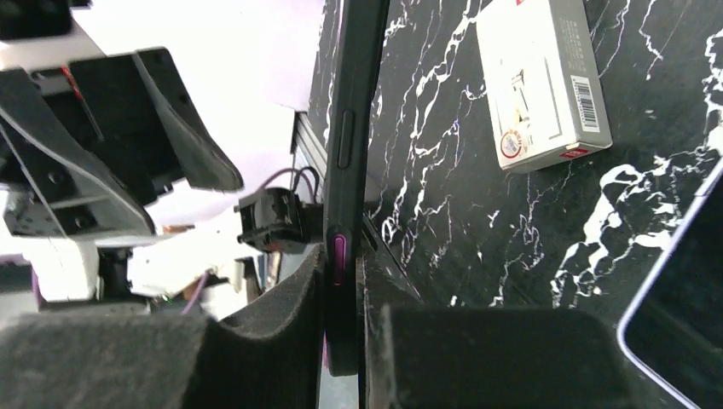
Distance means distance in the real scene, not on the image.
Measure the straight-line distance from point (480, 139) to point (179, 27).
approx 552mm
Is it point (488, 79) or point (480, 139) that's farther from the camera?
I think point (480, 139).
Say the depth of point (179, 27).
Roughly 600mm from the viewpoint.
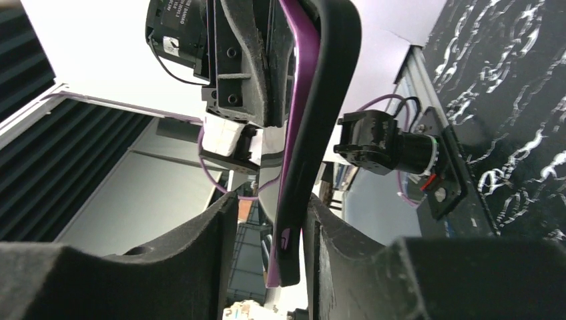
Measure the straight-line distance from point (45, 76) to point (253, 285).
approx 2255mm
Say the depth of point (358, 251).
Roughly 72mm from the viewpoint.
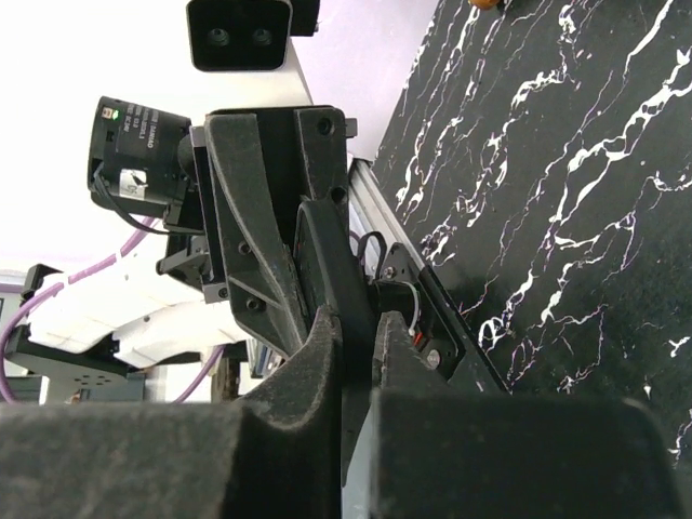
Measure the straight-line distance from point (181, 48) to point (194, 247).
approx 374mm
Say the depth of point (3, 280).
Roughly 709mm from the viewpoint.
